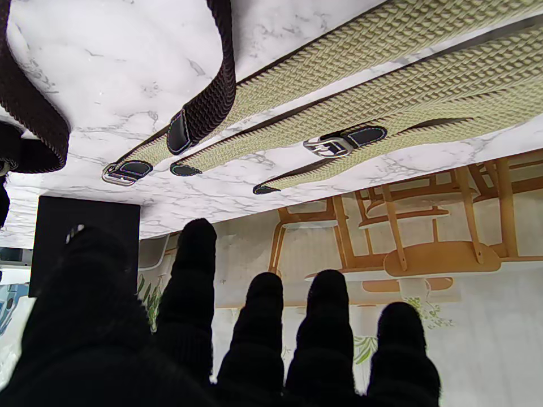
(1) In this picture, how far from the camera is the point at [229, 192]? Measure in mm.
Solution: Approx. 464 millimeters
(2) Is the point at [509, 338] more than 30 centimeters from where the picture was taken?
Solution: Yes
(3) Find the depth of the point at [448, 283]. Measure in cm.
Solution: Approx. 56.1 centimeters
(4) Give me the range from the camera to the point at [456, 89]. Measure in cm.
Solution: Approx. 23.7 centimeters
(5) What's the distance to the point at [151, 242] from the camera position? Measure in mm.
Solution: Approx. 940 millimeters
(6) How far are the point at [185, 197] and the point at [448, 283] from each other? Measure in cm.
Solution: Approx. 47.2 centimeters
